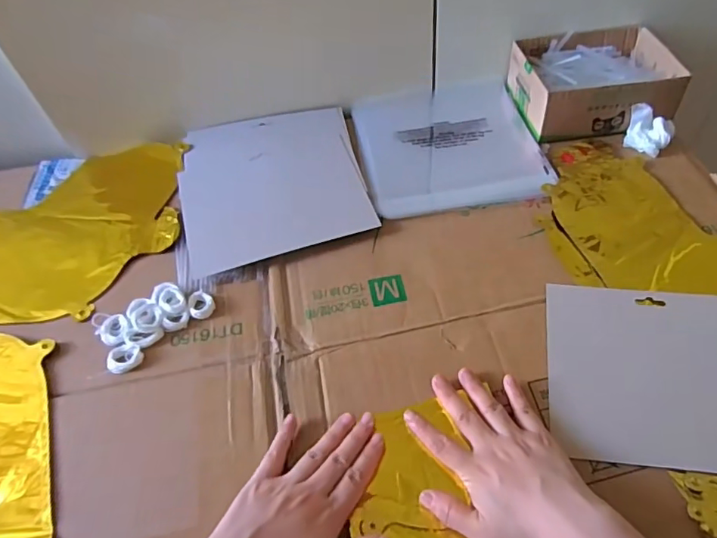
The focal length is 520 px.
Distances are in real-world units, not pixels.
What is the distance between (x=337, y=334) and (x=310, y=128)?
305 millimetres

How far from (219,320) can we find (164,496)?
0.155 m

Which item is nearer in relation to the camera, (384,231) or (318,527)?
(318,527)

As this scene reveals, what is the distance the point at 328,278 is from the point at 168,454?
0.204 metres

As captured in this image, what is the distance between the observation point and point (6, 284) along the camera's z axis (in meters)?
0.558

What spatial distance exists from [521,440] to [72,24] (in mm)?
631

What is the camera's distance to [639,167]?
0.581 m

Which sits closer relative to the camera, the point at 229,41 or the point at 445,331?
the point at 445,331

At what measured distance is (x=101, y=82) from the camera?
0.652 metres

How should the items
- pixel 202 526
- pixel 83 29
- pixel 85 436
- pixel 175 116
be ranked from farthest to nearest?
pixel 175 116 > pixel 83 29 > pixel 85 436 > pixel 202 526

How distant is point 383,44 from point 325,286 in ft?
1.188

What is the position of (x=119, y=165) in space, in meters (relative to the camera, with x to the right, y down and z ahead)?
(-0.291, -0.128, 0.680)

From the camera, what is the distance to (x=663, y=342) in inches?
17.59

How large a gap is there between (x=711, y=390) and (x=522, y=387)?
0.164 meters

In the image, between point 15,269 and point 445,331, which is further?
point 15,269

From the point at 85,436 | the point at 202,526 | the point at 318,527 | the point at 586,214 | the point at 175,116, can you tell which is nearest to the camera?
the point at 318,527

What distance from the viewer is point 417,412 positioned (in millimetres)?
435

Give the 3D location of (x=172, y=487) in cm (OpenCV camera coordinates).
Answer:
(-14.0, 16.8, 41.9)

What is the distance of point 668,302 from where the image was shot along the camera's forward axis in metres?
0.459

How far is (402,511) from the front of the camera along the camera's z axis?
1.276 ft

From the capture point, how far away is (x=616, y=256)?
50.3 centimetres

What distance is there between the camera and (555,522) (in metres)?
0.332

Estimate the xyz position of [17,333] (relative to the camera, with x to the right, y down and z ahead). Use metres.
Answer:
(-0.305, 0.058, 0.510)
